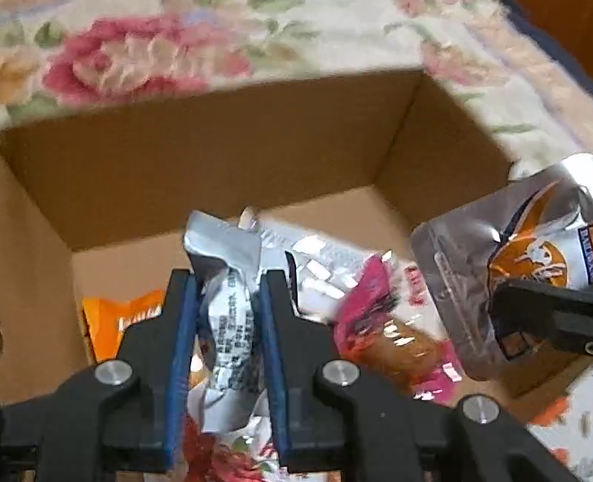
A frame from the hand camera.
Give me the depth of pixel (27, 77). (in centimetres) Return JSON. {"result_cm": 47}
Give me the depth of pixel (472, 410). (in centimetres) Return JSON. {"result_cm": 8}
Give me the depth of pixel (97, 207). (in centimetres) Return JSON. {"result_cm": 29}
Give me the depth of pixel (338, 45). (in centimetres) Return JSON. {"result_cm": 61}
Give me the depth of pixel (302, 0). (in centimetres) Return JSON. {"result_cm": 68}
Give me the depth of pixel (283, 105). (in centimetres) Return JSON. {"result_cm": 29}
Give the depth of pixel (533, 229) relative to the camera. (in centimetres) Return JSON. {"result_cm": 14}
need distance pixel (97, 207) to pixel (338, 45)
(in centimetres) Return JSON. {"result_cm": 46}
